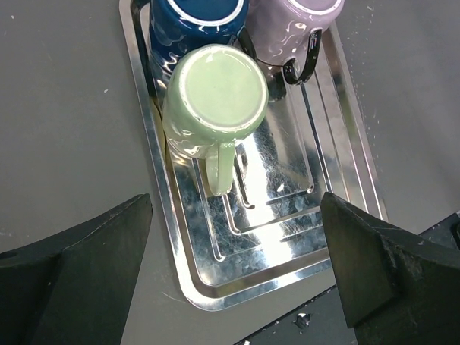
**If this image were shown on a transparent display and viewed from its front, is the lilac mug at 291,13 to the left or right of the dark blue mug at 194,14?**
Right.

**If the dark blue mug at 194,14 is handed over to where the lilac mug at 291,13 sits, which way does it travel in the image, right or left?**
Right.

